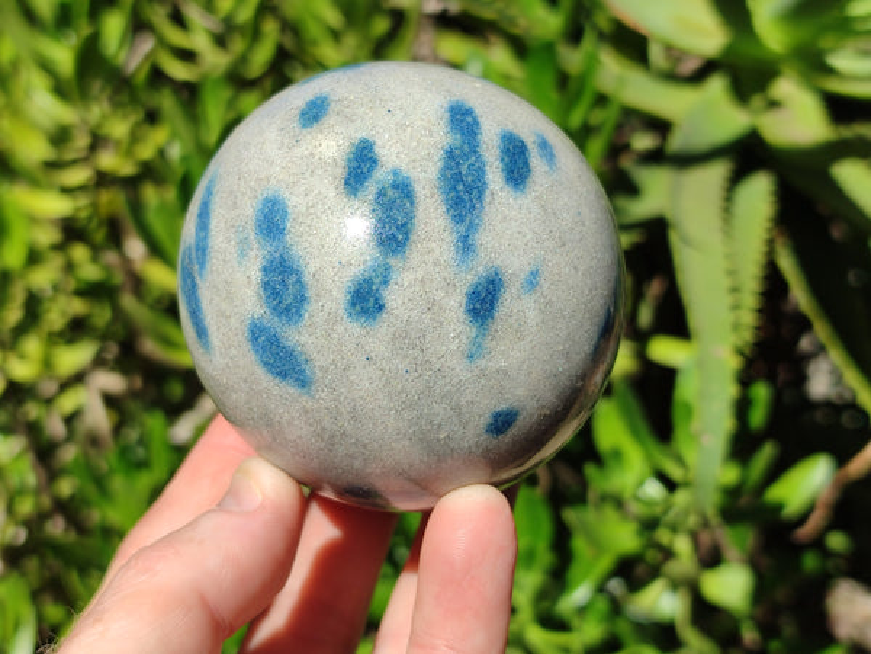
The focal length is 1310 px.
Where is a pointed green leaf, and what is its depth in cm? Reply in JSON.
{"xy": [706, 310], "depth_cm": 45.3}
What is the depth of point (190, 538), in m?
0.36
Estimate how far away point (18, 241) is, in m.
0.50
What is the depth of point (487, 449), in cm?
36.1
